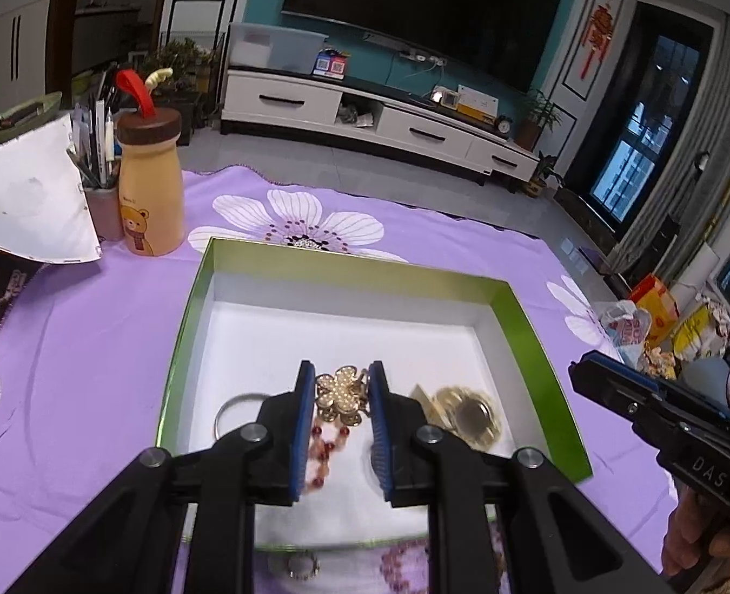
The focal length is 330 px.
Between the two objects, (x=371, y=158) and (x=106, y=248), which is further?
(x=371, y=158)

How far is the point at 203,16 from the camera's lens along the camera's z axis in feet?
3.879

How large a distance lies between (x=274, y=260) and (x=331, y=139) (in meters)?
1.693

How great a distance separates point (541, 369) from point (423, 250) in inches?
9.31

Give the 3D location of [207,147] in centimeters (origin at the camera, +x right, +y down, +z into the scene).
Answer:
(-77.5, -74.3, 139.8)

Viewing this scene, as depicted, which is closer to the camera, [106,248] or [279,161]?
[106,248]

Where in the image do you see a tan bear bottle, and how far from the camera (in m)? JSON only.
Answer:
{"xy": [148, 186], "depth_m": 0.240}

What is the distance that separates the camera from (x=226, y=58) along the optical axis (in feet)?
4.128

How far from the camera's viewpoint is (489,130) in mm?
1818

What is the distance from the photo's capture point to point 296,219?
1.329 ft

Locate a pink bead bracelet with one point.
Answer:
(401, 579)

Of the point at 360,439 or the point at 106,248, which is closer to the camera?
the point at 360,439

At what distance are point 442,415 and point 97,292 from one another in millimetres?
315

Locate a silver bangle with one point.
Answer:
[232,411]

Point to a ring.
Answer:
(297,565)

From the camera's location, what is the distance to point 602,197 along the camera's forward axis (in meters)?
2.372

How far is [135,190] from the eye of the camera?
23.6 centimetres

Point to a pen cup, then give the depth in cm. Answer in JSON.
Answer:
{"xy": [102, 181], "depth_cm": 25.3}

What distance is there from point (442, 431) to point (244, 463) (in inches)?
2.02

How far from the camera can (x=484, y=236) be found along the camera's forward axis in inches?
21.16

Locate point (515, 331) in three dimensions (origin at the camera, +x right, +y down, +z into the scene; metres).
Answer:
(0.144, 0.033, 0.293)

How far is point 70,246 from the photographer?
21.1 centimetres

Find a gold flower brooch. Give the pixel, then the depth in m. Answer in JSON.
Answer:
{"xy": [340, 395], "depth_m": 0.120}
